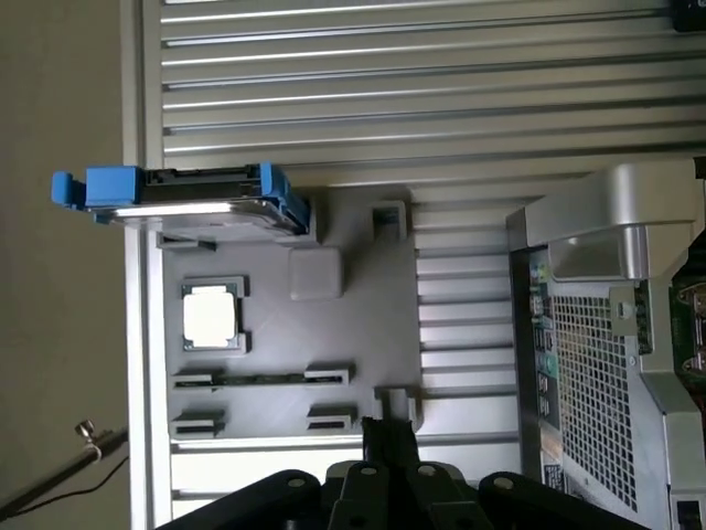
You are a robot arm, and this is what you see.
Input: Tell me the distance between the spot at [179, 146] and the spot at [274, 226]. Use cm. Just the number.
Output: 16.3
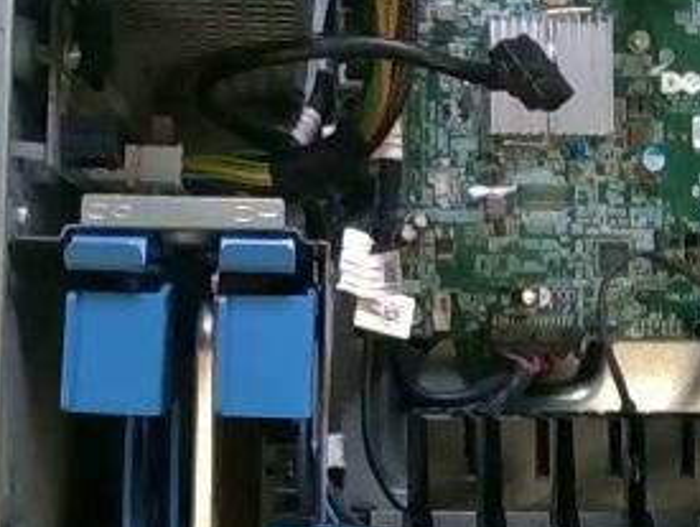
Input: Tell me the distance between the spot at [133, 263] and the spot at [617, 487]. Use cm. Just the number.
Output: 15.5
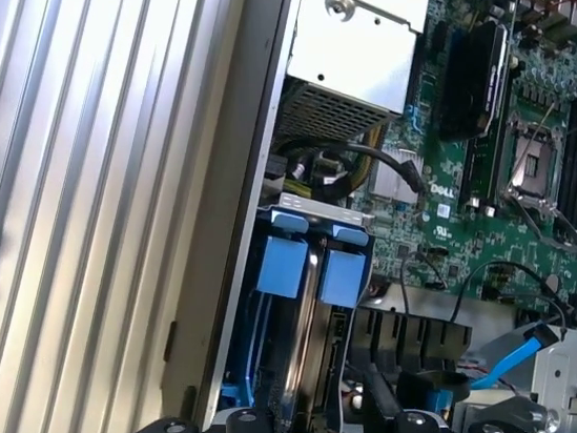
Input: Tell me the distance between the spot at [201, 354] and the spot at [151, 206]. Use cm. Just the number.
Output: 17.9
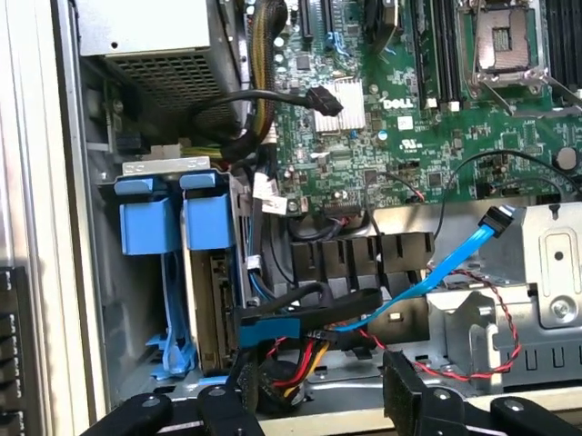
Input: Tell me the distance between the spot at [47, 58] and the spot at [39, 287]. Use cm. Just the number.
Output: 21.9
